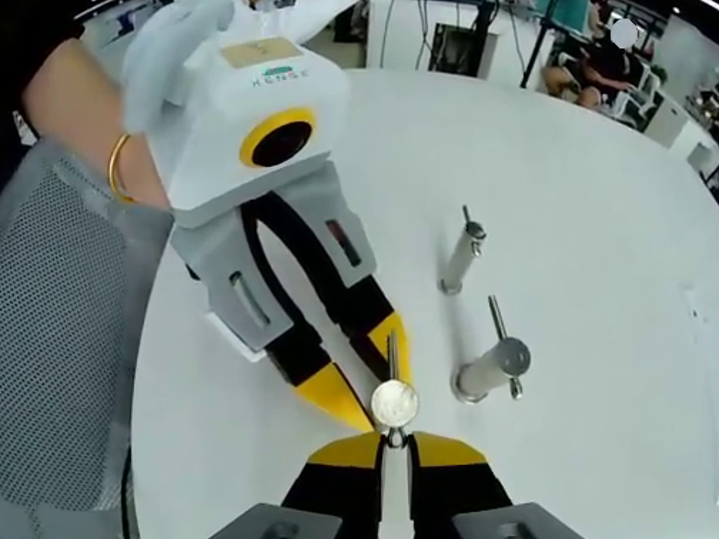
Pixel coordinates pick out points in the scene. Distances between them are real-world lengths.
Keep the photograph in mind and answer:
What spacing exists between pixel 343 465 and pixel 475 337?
5.69 inches

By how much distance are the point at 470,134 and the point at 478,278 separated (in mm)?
211

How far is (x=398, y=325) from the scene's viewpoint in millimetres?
148

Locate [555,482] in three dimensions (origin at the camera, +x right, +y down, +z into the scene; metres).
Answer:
(0.131, 0.141, 0.133)

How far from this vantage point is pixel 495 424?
160 millimetres

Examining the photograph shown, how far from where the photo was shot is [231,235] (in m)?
0.121

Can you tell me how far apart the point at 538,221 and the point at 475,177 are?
7.7 cm

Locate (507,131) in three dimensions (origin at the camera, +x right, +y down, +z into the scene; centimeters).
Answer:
(19.3, -19.1, 34.3)

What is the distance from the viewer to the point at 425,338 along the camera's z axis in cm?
19.4

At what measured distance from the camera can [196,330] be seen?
19.7 centimetres

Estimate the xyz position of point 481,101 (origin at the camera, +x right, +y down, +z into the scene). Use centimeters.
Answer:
(18.1, -26.5, 38.9)

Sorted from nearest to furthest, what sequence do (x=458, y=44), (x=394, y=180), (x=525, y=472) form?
(x=525, y=472) → (x=394, y=180) → (x=458, y=44)

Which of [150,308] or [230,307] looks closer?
[230,307]

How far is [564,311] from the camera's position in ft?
0.664

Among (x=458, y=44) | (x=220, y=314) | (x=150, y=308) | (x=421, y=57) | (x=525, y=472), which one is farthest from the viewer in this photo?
(x=458, y=44)

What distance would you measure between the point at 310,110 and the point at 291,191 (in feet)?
0.187

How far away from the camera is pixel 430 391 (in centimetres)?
17.5

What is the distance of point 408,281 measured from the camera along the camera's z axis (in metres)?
0.217

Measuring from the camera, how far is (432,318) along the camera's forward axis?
0.201 meters

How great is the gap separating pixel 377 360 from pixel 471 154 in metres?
0.264

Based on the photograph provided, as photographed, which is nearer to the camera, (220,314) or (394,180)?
(220,314)

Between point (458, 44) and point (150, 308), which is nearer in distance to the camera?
point (150, 308)

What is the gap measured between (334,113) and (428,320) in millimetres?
149
